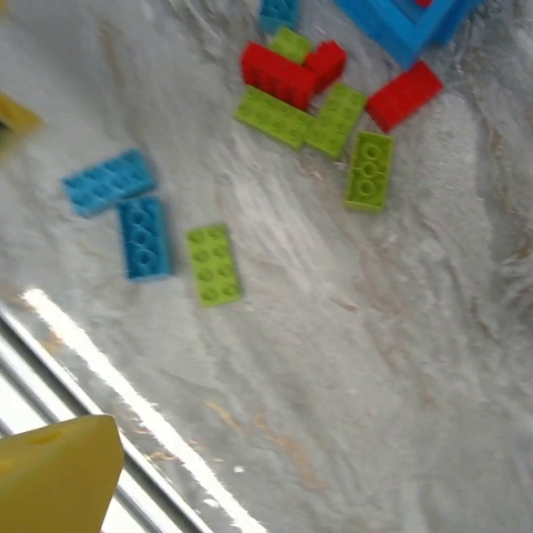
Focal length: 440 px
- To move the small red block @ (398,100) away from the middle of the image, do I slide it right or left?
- Right
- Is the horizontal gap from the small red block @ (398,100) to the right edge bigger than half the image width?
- No
